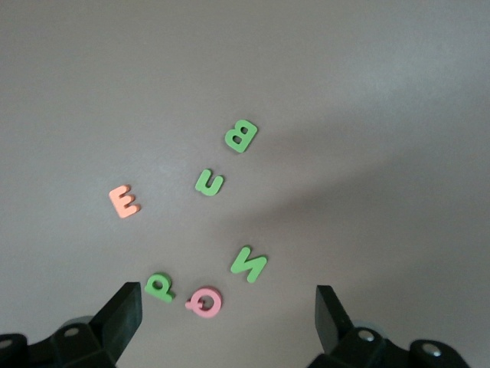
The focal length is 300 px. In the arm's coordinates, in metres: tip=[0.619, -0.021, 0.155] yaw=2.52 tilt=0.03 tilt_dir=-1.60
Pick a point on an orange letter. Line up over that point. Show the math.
Orange letter: pixel (121, 201)
Going straight down, the gripper lands at: (240, 235)
Error right in the picture ~ -0.124 m
Error up in the picture ~ 0.041 m
Picture right, in the arm's axes = (cos(yaw), sin(yaw)) = (cos(2.52), sin(2.52)) = (-0.813, 0.582)
Picture up, in the arm's axes = (-sin(yaw), cos(yaw)) = (-0.582, -0.813)
Move = error right * picture right + error up * picture up = -0.124 * (-0.813, 0.582) + 0.041 * (-0.582, -0.813) = (0.077, -0.106) m
Target = tip + move = (0.619, -0.021) + (0.077, -0.106) = (0.696, -0.127) m
Distance to move = sqrt(0.077**2 + (-0.106)**2) = 0.131 m
Lined up before the move (within 0.02 m)? 0.131 >= 0.02, so no
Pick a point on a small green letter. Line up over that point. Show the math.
Small green letter: pixel (239, 137)
Going straight down, the gripper lands at: (240, 235)
Error right in the picture ~ 0.001 m
Error up in the picture ~ 0.105 m
Picture right, in the arm's axes = (cos(yaw), sin(yaw)) = (cos(2.52), sin(2.52)) = (-0.813, 0.582)
Picture up, in the arm's axes = (-sin(yaw), cos(yaw)) = (-0.582, -0.813)
Move = error right * picture right + error up * picture up = 0.001 * (-0.813, 0.582) + 0.105 * (-0.582, -0.813) = (-0.062, -0.085) m
Target = tip + move = (0.619, -0.021) + (-0.062, -0.085) = (0.557, -0.106) m
Distance to move = sqrt((-0.062)**2 + (-0.085)**2) = 0.105 m
Lined up before the move (within 0.02 m)? 0.105 >= 0.02, so no
